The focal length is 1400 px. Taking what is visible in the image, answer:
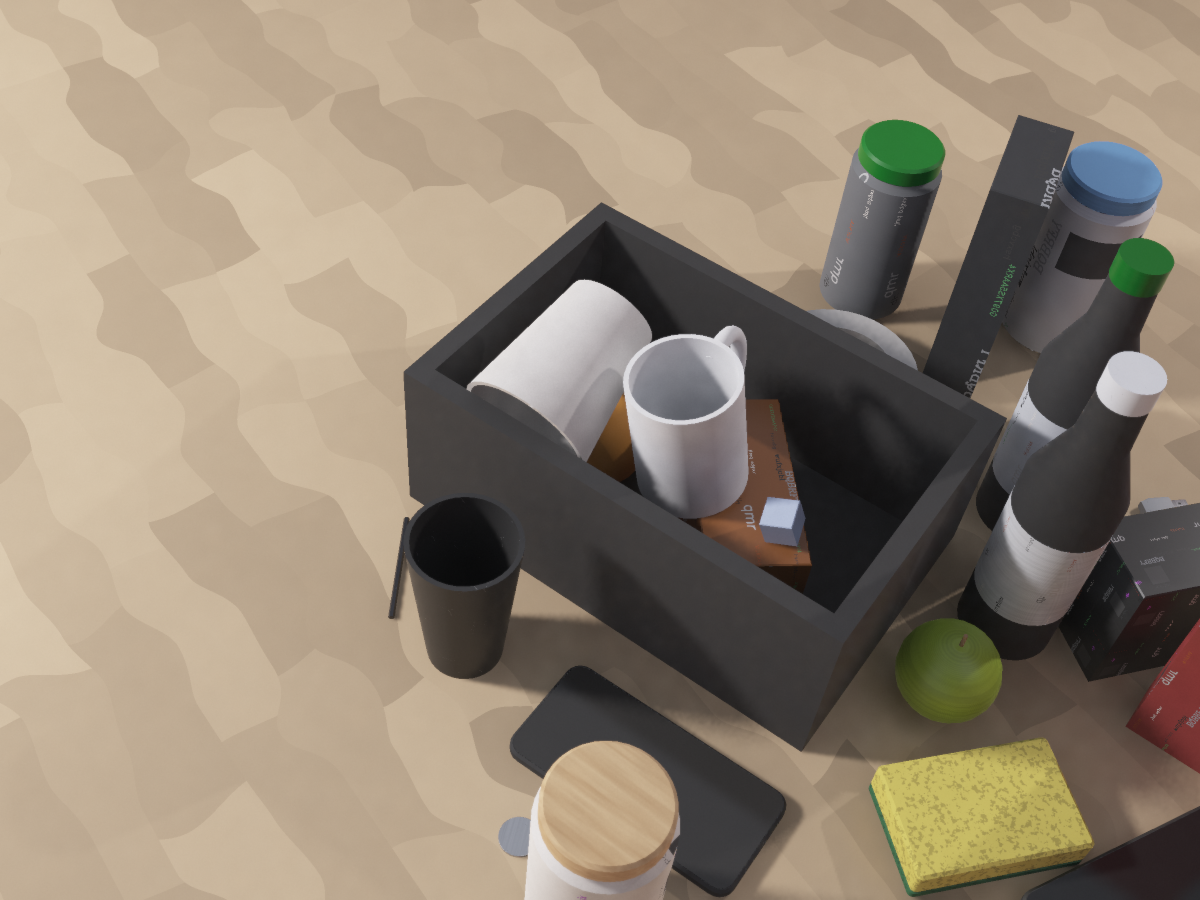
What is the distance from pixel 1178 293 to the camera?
43.28 inches

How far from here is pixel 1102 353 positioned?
0.81m

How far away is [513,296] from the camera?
0.87 meters

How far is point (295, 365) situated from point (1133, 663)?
1.926 feet

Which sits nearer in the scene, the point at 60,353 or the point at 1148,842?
the point at 1148,842

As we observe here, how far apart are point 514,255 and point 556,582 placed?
30.9 cm

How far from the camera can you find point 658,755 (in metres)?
0.80

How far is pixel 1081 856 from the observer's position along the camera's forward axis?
77.7 centimetres

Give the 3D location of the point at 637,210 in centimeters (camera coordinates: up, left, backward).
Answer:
(19.1, -3.0, -111.6)

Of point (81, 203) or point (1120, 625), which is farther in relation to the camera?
point (81, 203)

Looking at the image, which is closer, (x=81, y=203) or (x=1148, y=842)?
(x=1148, y=842)

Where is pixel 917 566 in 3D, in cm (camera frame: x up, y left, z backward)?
(-7.0, -19.0, -83.7)

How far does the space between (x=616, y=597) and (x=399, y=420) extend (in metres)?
0.22

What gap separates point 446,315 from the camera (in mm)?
1026

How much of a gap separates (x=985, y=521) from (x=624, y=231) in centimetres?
30.9

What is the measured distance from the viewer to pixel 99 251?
1042mm

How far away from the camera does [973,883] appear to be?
2.532ft

